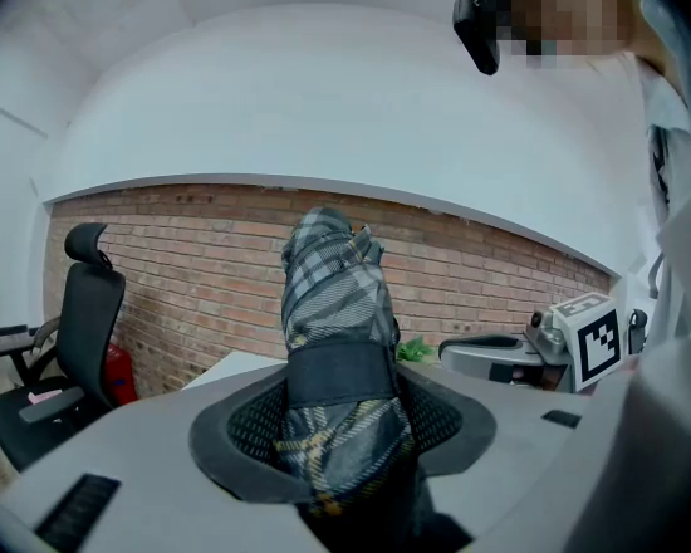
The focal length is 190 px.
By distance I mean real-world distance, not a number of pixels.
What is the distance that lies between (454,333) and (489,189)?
632 millimetres

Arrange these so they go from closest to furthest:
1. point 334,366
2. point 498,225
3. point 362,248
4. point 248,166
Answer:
1. point 334,366
2. point 362,248
3. point 248,166
4. point 498,225

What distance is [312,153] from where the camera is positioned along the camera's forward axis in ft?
1.96

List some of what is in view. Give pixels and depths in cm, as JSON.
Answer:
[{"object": "umbrella", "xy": [334, 318], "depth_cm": 9.4}]

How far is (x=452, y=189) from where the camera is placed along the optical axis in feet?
2.03

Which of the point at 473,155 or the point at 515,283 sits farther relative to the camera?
the point at 515,283

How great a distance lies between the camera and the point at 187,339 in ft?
2.35

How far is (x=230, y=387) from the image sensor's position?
7.3 centimetres

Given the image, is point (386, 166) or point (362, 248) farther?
point (386, 166)

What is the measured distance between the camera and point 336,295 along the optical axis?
0.10 m

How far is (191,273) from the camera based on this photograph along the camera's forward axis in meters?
0.72

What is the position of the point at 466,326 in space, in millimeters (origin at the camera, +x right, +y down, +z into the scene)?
(551, 227, 772)

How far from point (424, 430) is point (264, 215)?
0.83m

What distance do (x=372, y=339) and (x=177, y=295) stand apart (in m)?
1.02

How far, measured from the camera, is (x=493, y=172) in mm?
623

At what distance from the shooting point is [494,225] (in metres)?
0.72

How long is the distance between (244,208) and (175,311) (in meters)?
0.60

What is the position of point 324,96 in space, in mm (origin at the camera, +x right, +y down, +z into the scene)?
(-81, -739, 598)
